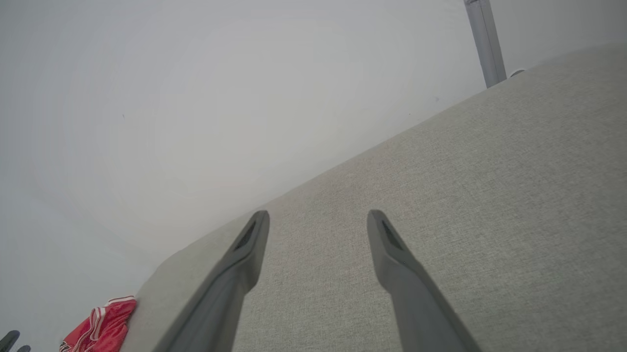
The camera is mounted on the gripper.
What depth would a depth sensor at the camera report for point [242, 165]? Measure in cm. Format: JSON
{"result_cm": 66.2}
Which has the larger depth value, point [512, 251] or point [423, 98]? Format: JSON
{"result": "point [423, 98]"}
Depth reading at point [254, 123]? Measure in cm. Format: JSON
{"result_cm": 59.8}
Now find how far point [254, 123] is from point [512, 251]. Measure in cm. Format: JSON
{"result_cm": 54.2}
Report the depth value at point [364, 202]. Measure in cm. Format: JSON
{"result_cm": 32.7}
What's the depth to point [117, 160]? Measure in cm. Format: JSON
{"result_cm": 66.8}
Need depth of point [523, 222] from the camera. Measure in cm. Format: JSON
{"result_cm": 19.7}
